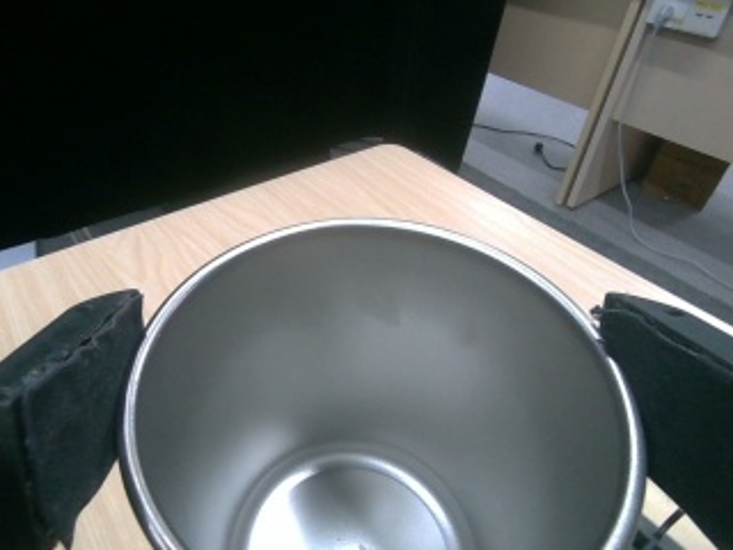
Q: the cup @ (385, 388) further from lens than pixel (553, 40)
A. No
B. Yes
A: A
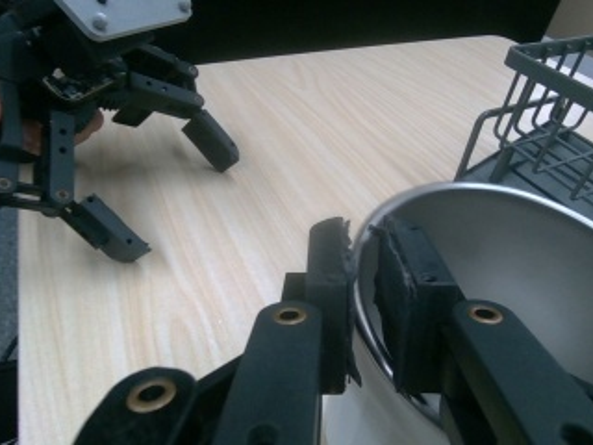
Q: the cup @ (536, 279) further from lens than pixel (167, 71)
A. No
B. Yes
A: A
